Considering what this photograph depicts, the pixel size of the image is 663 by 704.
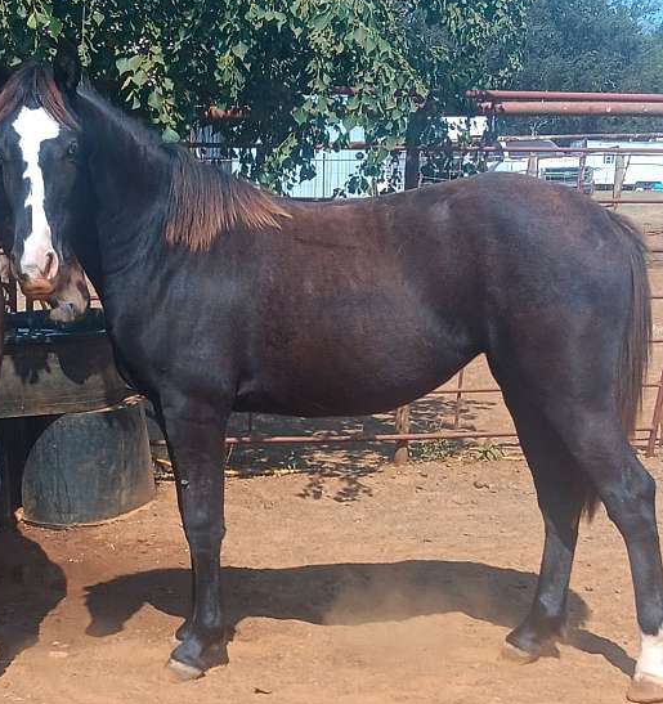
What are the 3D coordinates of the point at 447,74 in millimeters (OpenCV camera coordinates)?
(730, -1752, 5987)

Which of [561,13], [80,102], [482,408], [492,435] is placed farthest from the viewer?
[561,13]

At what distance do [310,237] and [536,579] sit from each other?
2.20 metres

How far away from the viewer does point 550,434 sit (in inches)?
158

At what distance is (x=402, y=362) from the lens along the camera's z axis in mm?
3765

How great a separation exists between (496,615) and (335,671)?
94cm

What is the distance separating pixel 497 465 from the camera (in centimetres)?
659

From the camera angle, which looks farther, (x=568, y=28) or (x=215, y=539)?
(x=568, y=28)

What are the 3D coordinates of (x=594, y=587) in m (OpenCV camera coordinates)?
(1.29, 1.16, 4.66)

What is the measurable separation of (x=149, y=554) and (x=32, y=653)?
4.00ft

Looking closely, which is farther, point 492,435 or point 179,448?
point 492,435

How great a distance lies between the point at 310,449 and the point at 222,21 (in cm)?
317

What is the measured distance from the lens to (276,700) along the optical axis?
358cm

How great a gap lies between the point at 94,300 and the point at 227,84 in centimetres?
238

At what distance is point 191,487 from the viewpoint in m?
3.81

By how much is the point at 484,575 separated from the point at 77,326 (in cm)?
259

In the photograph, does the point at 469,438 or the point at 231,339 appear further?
the point at 469,438

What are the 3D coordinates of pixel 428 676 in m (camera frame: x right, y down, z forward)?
(0.39, 1.29, 3.78)

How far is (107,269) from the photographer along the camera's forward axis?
3.83 metres

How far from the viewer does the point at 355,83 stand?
5.52m

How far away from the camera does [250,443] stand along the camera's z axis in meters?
6.35

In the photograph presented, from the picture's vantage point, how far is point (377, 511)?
5.83 m

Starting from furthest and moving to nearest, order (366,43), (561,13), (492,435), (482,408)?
(561,13)
(482,408)
(492,435)
(366,43)
